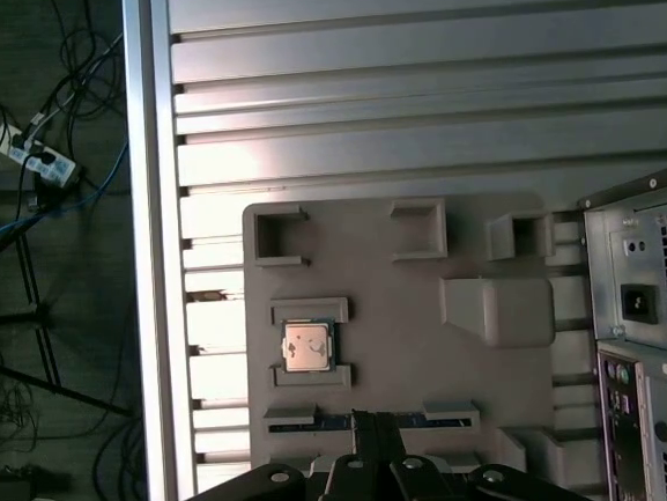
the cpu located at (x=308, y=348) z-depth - 0.32 m
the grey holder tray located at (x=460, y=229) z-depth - 0.33 m
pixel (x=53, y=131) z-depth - 1.23 m
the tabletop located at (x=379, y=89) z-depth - 0.34 m
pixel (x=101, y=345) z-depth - 1.20 m
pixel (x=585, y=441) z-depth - 0.32 m
